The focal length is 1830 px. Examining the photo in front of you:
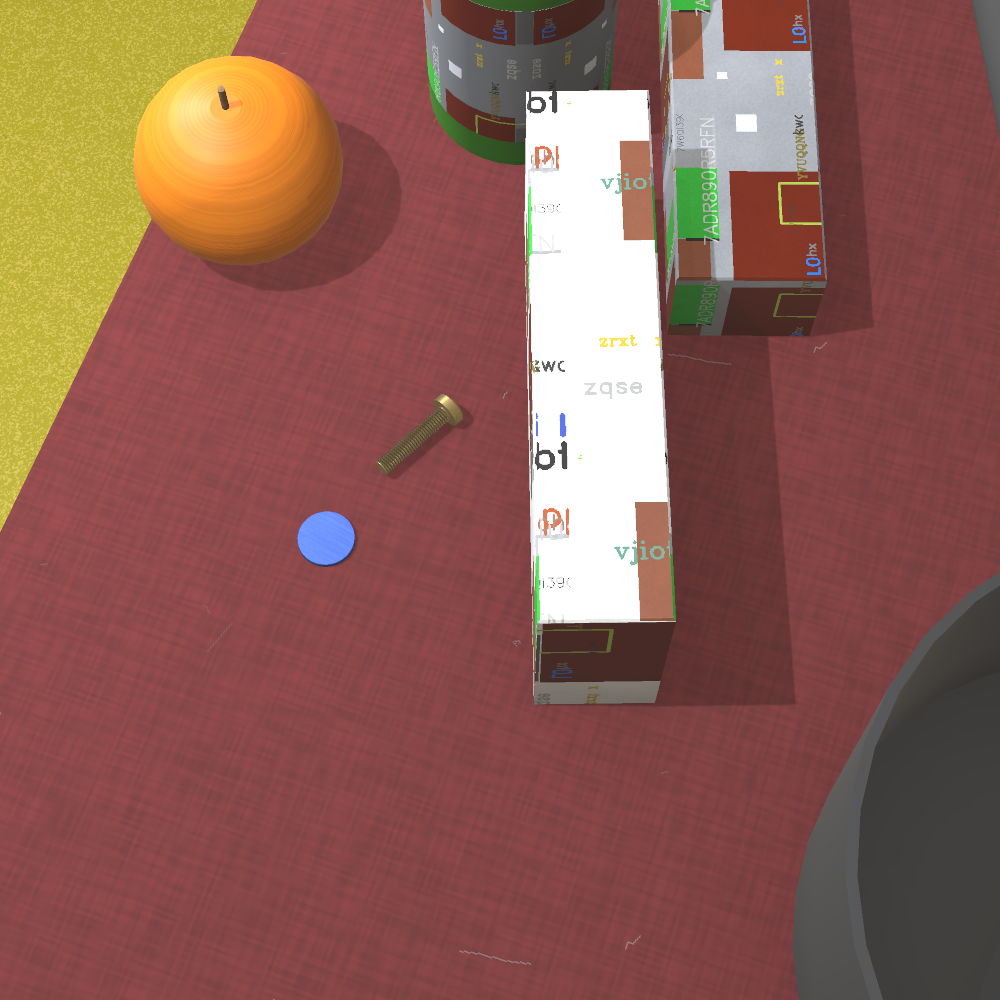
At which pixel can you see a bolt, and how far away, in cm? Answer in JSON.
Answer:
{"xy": [422, 432], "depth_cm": 62.7}

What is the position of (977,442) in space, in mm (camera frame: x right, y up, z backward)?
(165, 20, -633)

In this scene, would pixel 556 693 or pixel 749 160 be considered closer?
pixel 556 693

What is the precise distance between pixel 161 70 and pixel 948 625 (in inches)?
54.45

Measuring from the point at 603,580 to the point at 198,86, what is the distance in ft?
0.740

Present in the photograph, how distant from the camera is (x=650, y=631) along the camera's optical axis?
0.529m

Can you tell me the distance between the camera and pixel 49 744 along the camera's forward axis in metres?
0.594

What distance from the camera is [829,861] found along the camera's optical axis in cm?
49.7

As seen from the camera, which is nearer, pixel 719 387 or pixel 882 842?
pixel 882 842

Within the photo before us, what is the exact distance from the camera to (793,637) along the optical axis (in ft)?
1.990

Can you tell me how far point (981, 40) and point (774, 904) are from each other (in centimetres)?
26.9

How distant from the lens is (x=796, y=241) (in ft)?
2.022

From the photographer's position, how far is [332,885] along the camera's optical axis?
57.6 centimetres

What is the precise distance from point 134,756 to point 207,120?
0.210 meters

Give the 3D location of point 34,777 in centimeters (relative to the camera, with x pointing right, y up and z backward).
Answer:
(-15.0, -8.9, -59.0)

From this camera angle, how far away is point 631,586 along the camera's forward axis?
524mm

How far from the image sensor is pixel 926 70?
0.691 m

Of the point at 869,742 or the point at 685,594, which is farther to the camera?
the point at 685,594
